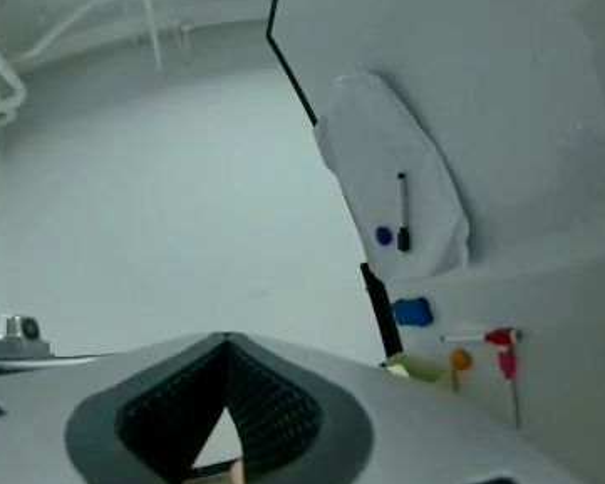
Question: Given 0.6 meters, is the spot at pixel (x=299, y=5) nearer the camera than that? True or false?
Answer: true

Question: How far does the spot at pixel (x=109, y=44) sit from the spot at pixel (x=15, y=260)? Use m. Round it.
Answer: 2.1 meters

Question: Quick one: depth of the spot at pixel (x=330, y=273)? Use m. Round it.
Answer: 1.8 meters

